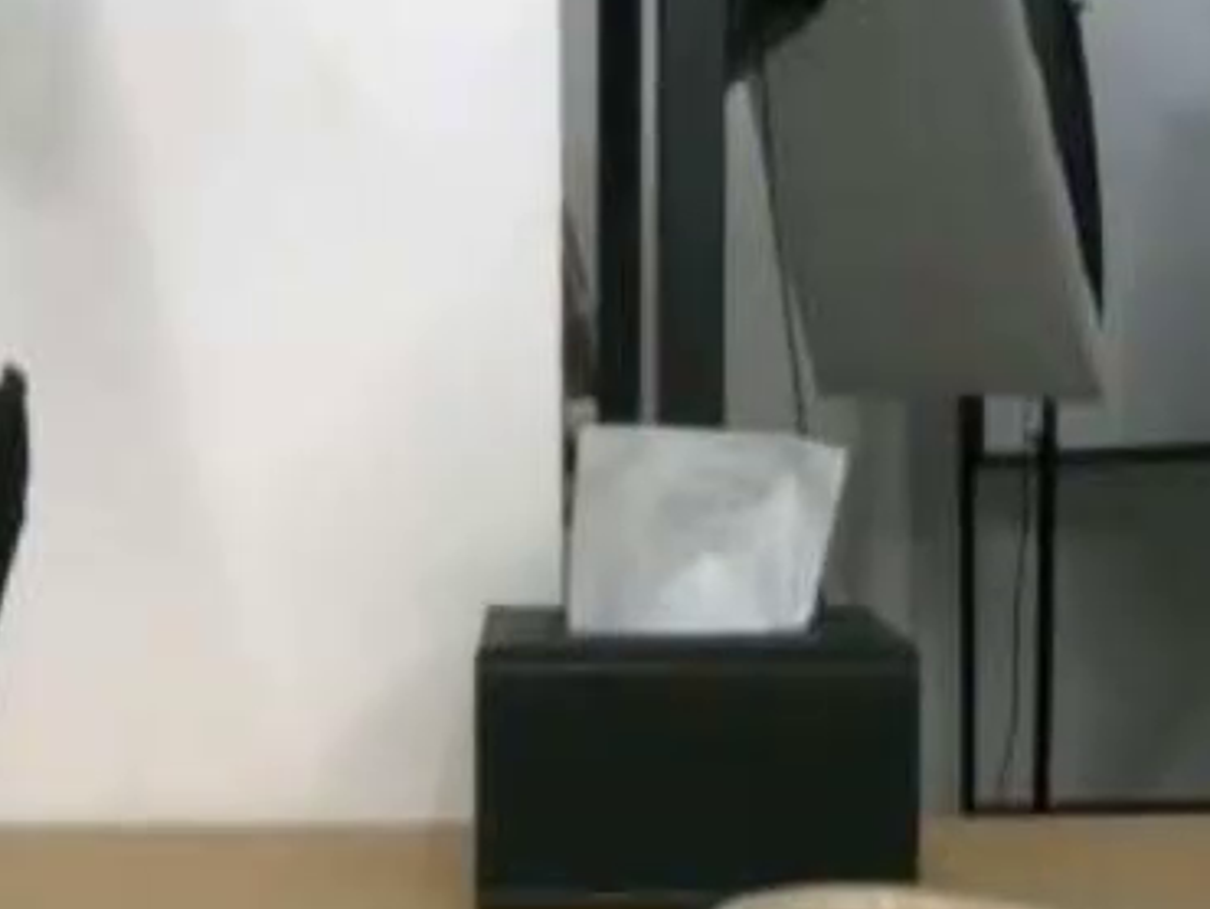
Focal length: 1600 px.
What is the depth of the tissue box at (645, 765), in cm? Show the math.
Actual span ≈ 19.9 cm
Opposite edges: (475, 765), (917, 765)
Span in pixels = 917 − 475 = 442 px
Depth = focal length × actual span ÷ span in pixels = 1600 × 19.9 ÷ 442 = 72.0 cm
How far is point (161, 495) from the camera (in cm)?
88.1
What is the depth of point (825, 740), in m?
0.718
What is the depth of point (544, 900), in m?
0.725
